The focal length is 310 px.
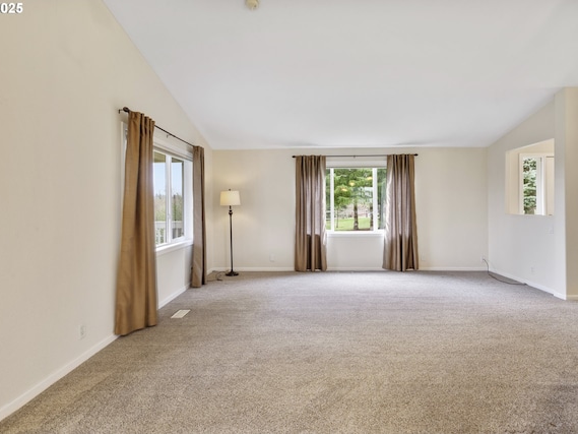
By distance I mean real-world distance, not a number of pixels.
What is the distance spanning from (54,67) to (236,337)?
100 inches

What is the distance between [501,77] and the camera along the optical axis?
11.7ft

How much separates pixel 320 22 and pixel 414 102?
1.93 m

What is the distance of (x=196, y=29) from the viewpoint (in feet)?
10.0

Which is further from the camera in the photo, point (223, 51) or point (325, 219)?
point (325, 219)

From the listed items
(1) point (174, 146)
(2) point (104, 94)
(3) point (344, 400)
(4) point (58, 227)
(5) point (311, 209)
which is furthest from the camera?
(5) point (311, 209)

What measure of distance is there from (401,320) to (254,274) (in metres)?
3.00

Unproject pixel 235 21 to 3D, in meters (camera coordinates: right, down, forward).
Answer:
(-0.50, -1.83, 2.93)

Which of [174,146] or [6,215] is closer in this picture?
[6,215]

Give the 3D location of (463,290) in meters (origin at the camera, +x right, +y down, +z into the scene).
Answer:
(2.50, 1.05, 4.33)

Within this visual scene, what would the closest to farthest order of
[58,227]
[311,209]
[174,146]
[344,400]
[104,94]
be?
[344,400], [58,227], [104,94], [174,146], [311,209]

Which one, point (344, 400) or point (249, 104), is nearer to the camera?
point (344, 400)

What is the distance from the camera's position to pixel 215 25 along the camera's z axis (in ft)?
9.83

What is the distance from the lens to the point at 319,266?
579 centimetres

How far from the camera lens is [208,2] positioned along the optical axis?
2.74 meters

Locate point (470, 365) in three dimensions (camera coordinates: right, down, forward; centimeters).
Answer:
(136, 111, 226)

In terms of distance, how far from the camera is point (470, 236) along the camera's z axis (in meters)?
5.63

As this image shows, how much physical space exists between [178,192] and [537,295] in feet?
17.3

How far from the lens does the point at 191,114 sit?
4.70 metres

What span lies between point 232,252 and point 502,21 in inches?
195

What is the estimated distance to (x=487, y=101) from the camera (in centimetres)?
408

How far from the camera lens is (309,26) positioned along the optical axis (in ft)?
9.68

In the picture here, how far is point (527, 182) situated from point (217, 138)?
5347mm
